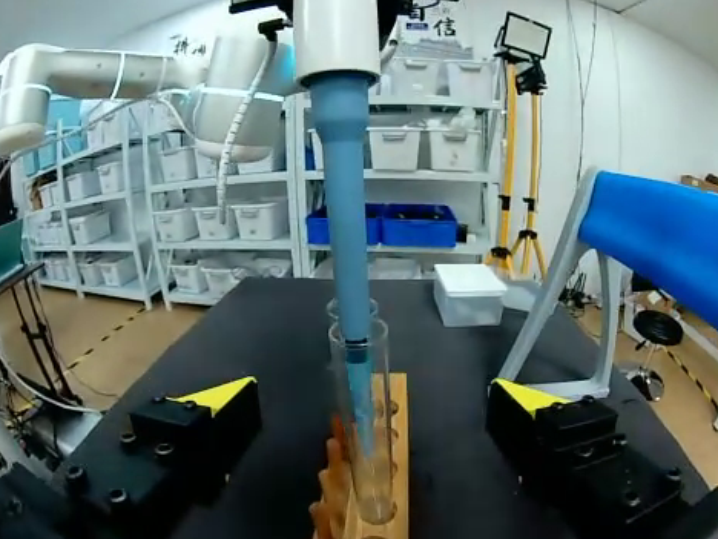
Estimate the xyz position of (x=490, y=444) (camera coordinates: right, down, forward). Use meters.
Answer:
(0.130, 0.178, 0.273)

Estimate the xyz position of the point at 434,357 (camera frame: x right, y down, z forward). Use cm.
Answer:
(10.5, 12.2, 43.1)

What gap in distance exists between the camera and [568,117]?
1.870 m

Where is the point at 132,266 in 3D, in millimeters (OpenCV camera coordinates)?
(-2129, -28, 2501)

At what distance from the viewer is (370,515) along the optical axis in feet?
0.448

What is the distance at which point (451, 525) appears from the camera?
19.3 centimetres

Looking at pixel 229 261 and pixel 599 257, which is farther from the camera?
pixel 229 261

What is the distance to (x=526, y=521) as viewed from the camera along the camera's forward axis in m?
0.180

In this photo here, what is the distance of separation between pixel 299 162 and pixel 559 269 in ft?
5.576

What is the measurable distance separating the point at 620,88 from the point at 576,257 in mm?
2844

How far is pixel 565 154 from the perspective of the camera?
1.964m

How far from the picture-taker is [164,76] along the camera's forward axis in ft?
1.569

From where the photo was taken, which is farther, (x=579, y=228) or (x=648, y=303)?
(x=648, y=303)

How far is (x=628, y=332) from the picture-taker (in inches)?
63.73

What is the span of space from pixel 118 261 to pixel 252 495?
9.654 ft

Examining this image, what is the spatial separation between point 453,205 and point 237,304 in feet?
6.377

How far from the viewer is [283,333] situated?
1.665 ft

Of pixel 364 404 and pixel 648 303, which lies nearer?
pixel 364 404

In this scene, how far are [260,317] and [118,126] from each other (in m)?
2.418

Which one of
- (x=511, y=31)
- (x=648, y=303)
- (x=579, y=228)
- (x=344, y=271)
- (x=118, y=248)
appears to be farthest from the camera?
(x=118, y=248)

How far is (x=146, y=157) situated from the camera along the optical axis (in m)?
1.857

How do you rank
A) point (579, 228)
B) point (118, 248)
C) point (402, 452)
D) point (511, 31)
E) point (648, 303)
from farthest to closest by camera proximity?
point (118, 248) > point (648, 303) > point (511, 31) > point (579, 228) > point (402, 452)

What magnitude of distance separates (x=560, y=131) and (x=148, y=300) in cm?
348.3
